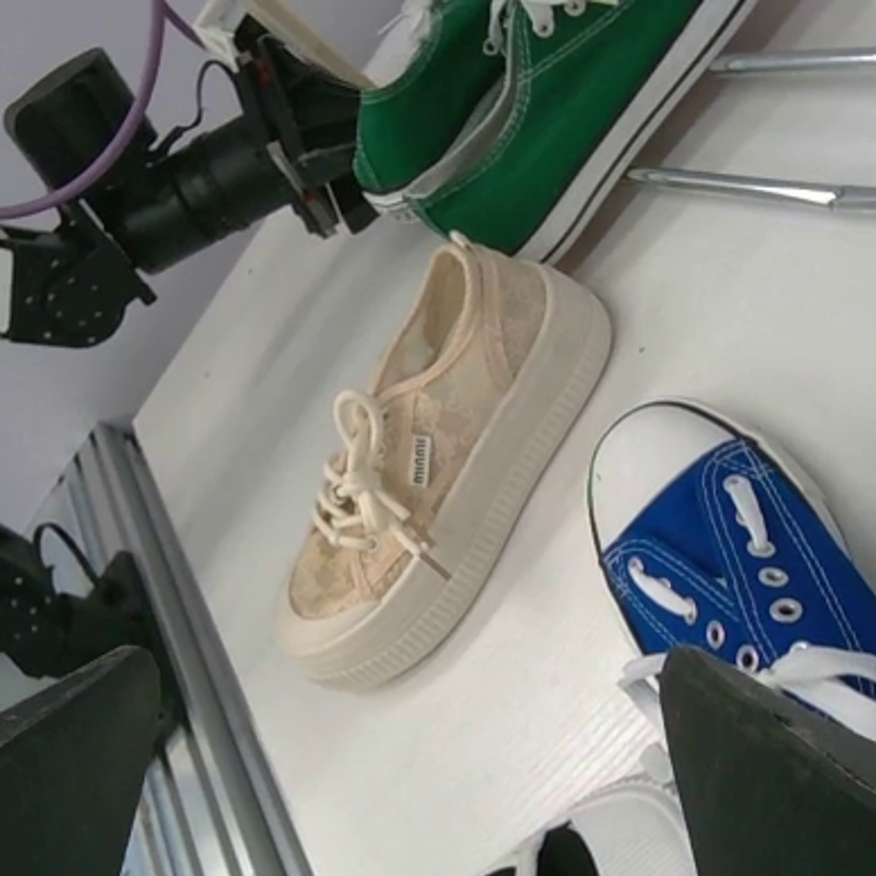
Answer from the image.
Would the green sneaker near (597, 73) be cut away before the middle if you cropped the photo bit by bit from its right side? Answer in JSON.
Answer: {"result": "yes"}
Assuming grippers parked at each side edge of the image and the closer one picks things up, will the left gripper pick up the green sneaker near (597, 73)? Answer in JSON.
Answer: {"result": "no"}
